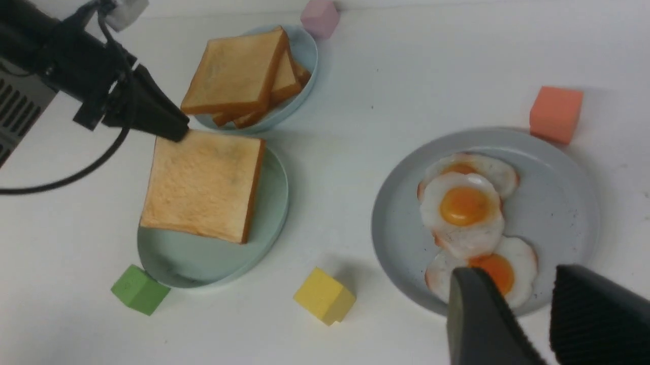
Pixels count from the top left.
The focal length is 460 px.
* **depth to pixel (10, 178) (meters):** 0.71
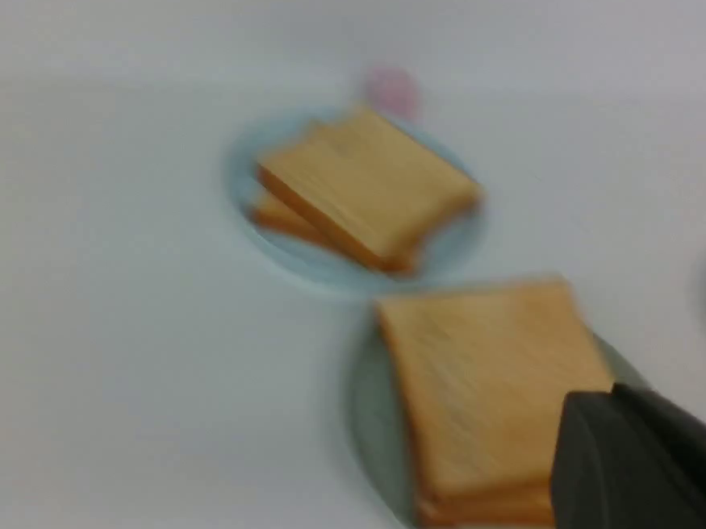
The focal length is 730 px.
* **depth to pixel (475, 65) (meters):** 0.65
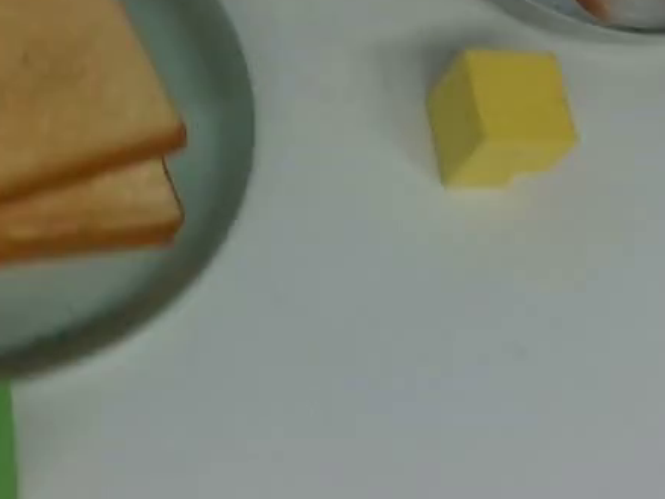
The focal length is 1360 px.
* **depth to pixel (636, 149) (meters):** 0.49
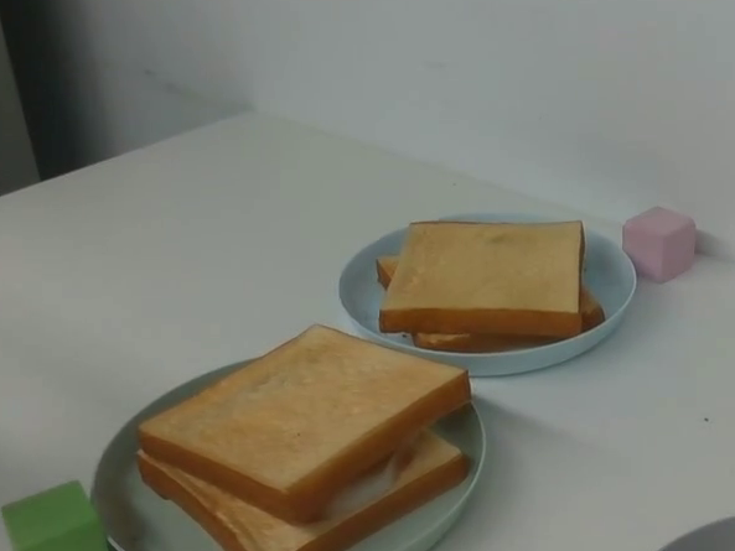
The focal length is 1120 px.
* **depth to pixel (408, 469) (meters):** 0.53
